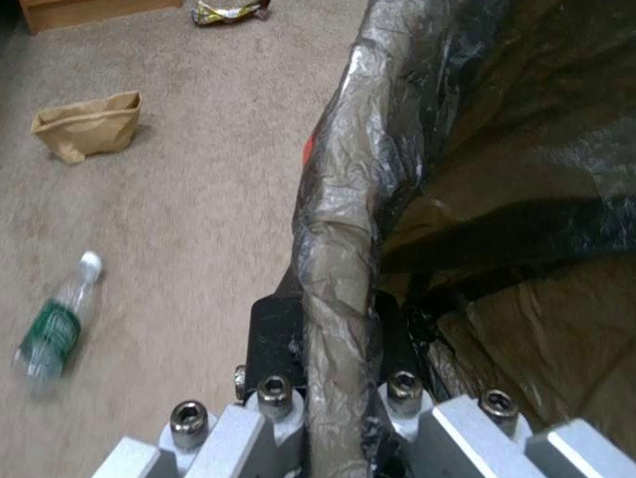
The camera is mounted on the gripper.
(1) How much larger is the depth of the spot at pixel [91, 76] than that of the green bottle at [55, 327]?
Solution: 389 millimetres
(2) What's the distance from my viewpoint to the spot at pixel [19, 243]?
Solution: 681 millimetres
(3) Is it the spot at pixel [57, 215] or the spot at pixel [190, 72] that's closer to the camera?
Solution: the spot at pixel [57, 215]
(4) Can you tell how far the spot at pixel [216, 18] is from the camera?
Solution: 1053 millimetres
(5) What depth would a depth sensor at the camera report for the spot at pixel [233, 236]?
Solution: 704 millimetres
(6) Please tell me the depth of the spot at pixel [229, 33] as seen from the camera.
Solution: 1035 millimetres
